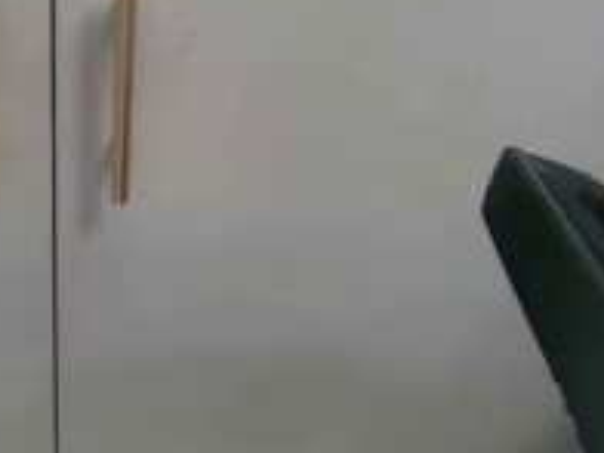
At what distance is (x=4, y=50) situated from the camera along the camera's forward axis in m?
0.552

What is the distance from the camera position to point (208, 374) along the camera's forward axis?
0.756 metres

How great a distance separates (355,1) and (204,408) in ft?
1.148

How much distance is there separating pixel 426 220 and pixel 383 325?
3.85 inches

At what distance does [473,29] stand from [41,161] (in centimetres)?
26.1

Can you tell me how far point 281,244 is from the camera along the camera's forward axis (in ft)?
2.237

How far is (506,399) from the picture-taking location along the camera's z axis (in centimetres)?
81.9

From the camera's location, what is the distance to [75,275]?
67.1 centimetres

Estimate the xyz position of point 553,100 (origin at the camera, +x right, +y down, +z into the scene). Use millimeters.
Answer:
(141, -74, 642)

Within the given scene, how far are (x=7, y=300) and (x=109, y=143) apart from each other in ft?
0.496

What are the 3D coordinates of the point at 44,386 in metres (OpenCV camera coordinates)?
(-0.195, 0.123, 0.738)

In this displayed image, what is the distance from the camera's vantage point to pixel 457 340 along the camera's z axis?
0.767m

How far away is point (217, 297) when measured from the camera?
27.74 inches

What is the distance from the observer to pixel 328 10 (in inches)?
22.64

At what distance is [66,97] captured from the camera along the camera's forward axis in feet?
1.902

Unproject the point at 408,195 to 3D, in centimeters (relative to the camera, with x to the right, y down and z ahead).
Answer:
(6.2, -1.9, 67.1)
